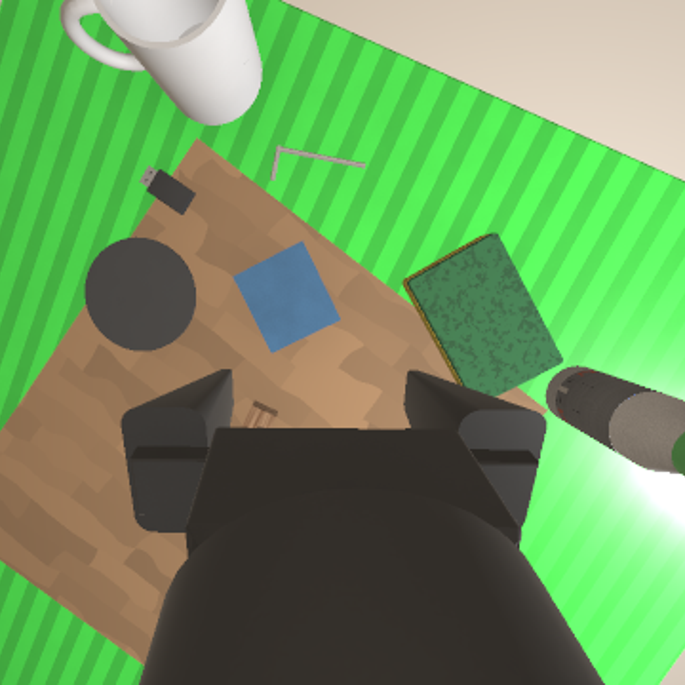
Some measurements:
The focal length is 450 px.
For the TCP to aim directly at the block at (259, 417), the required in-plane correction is 34 millimeters left and 106 millimeters down.
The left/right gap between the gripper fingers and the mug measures 66 millimeters left.
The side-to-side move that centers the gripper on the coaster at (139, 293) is 129 millimeters left.
